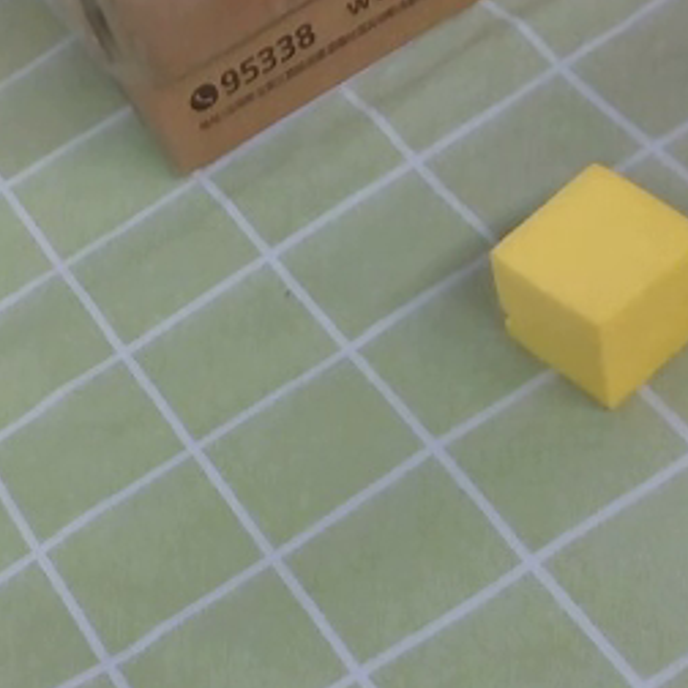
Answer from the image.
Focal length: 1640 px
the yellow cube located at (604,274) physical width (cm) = 4.9
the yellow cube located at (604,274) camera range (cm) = 38.2
